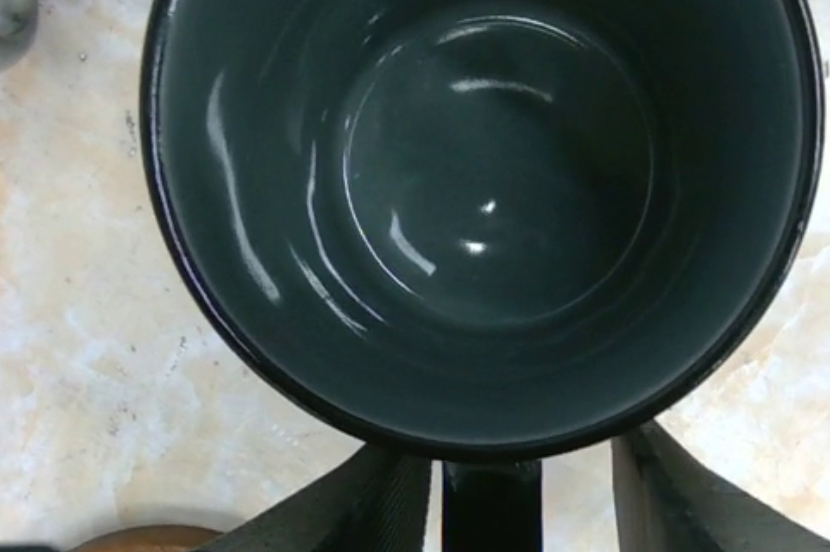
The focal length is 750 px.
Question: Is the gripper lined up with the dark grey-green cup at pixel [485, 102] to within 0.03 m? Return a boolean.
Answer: False

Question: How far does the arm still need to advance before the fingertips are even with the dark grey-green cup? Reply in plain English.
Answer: Around 0.028 m forward.

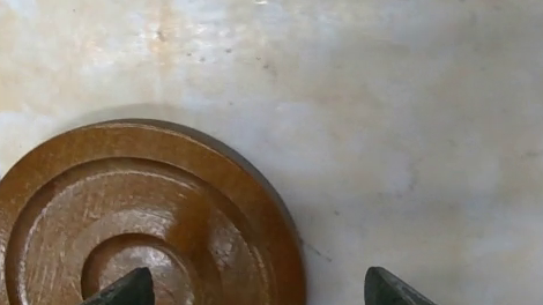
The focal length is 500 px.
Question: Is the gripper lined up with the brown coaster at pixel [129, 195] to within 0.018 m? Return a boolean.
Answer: False

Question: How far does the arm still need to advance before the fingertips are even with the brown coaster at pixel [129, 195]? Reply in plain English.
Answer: Around 0.023 m forward.

